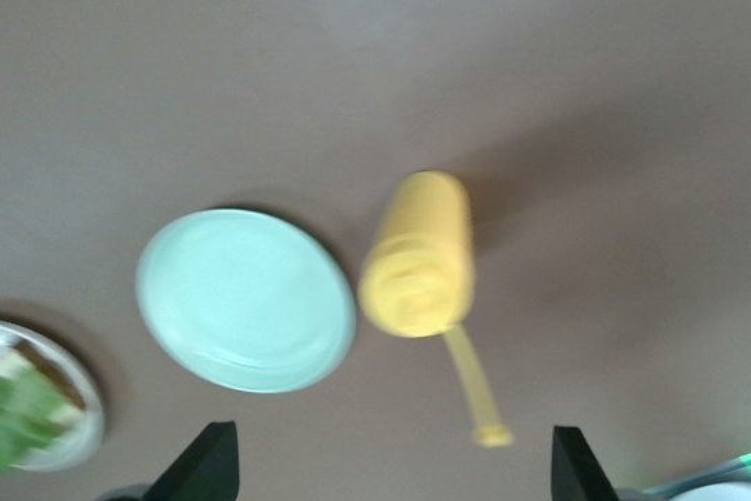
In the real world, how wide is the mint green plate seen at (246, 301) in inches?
8.1 inches.
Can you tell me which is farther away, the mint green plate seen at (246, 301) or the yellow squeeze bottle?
The mint green plate.
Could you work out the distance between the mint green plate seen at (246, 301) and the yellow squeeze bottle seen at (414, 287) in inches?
10.5 inches.
